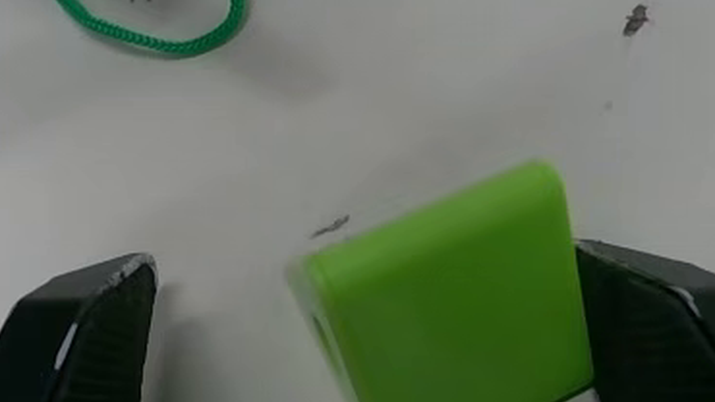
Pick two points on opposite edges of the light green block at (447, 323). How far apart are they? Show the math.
Real size ≈ 3.0 cm
Edge pixels: (338, 376), (575, 262)
Size in pixels = √((575 − 338)² + (376 − 262)²) = 263 px
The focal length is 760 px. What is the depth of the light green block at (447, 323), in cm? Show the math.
Distance from the camera = focal length × real size ÷ size in pixels = 760 × 3.0 ÷ 263 = 8.7 cm
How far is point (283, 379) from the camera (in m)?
0.100
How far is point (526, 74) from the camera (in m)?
0.120
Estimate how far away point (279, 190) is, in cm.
11.3
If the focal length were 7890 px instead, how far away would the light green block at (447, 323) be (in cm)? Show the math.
Distance from the camera = focal length × real size ÷ size in pixels = 7890 × 3.0 ÷ 263 = 90.0 cm
